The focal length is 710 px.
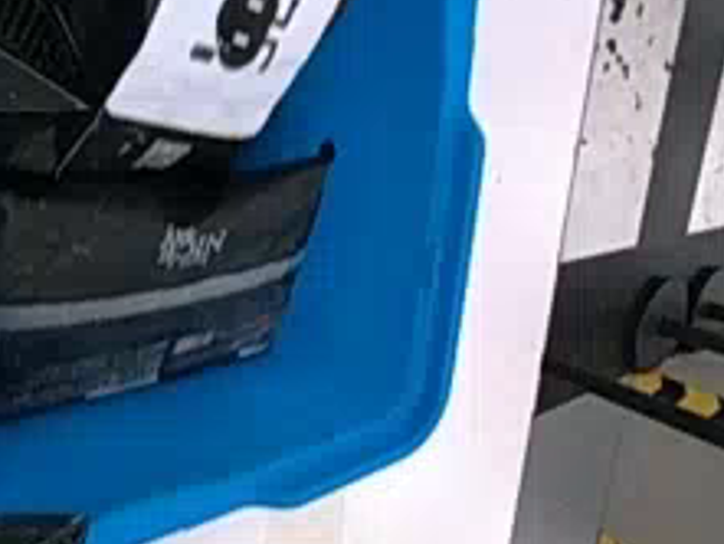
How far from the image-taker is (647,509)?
7.763 ft

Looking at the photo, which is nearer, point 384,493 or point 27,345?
point 27,345

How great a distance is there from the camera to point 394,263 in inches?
10.18

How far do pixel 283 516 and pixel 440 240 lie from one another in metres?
0.165

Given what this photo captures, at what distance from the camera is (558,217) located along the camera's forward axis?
42.1 cm

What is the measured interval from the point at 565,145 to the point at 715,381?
222.1cm

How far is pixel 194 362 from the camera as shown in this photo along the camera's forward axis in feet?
0.813

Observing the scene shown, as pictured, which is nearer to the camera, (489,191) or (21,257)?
(21,257)

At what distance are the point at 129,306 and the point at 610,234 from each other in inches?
77.52

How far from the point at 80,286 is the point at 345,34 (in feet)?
0.417

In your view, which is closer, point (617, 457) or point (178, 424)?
point (178, 424)

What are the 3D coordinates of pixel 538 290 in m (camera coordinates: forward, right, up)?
(0.427, 0.106, -0.011)

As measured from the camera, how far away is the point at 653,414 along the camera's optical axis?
4.961ft

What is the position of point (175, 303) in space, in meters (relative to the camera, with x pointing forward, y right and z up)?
(0.221, -0.059, -0.010)

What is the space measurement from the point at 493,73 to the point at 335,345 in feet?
0.532

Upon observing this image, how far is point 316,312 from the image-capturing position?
284 millimetres

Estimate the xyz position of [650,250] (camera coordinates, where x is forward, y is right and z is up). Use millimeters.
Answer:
(2212, 890, 64)

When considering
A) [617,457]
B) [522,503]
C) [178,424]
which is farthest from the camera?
[617,457]

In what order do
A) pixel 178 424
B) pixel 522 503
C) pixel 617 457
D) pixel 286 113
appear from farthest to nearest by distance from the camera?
1. pixel 617 457
2. pixel 522 503
3. pixel 286 113
4. pixel 178 424

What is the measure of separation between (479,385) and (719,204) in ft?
7.763

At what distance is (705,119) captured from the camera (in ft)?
7.265

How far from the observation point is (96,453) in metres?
0.211

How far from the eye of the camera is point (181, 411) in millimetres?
238
